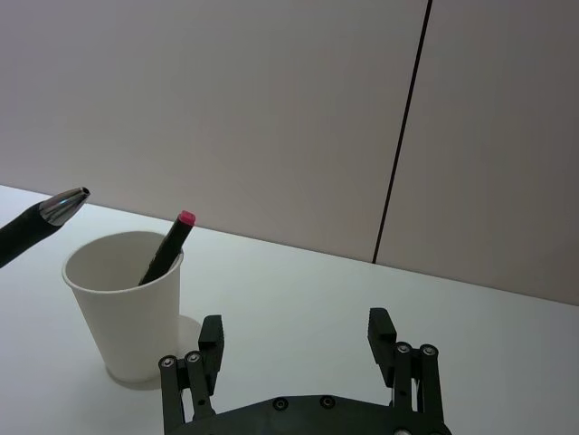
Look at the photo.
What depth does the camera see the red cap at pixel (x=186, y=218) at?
Around 0.282 meters.
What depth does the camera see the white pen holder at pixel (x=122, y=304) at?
Around 0.255 meters.
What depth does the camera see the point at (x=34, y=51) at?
Around 0.484 meters.
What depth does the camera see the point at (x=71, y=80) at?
Around 0.490 meters.
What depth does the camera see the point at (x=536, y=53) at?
Around 0.338 meters.
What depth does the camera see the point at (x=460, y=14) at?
Around 0.343 meters.
